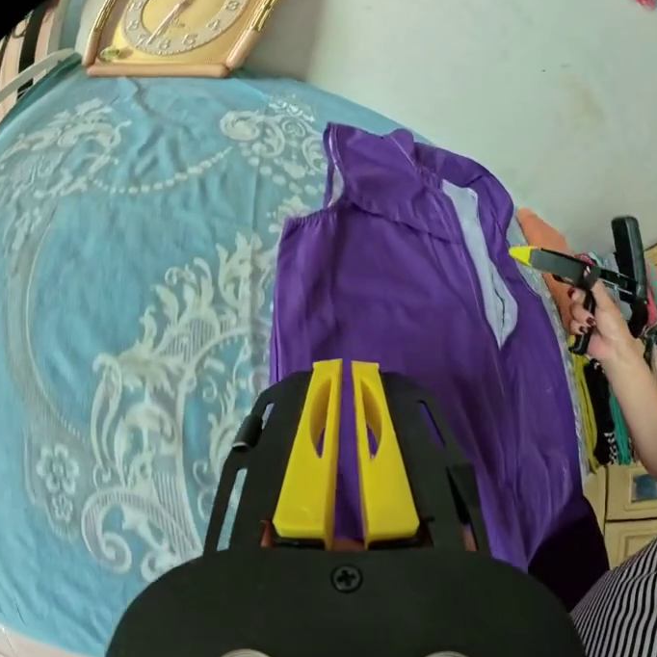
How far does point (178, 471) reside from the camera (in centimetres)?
14.6

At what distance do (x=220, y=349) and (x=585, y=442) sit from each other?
2.482 feet

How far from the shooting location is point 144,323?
17.9cm

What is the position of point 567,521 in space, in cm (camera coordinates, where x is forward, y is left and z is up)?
(28.5, -44.3, -33.5)

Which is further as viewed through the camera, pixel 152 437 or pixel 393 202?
pixel 393 202

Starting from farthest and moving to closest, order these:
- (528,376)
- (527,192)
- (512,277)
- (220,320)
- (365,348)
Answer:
(527,192), (512,277), (528,376), (365,348), (220,320)

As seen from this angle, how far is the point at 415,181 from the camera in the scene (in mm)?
411

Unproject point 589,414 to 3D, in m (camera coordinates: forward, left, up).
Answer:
(0.448, -0.641, -0.182)

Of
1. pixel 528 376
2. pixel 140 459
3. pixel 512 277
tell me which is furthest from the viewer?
pixel 512 277

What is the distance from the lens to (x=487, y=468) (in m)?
0.242

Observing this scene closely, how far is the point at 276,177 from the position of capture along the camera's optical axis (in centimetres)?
29.9

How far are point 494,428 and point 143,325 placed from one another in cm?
36.5

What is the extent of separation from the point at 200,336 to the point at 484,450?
30.5cm

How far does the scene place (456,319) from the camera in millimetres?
319

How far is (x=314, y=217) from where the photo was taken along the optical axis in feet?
0.889

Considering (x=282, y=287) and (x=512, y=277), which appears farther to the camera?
(x=512, y=277)

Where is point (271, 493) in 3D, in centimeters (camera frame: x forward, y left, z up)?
(6.4, 1.6, -4.4)

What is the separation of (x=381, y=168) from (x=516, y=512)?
0.530 m

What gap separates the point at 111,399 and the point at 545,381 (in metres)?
0.585

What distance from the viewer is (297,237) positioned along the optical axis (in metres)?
0.257

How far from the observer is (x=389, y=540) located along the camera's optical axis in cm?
5.3

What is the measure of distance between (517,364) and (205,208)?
45.4 cm

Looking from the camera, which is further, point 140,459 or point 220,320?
point 220,320
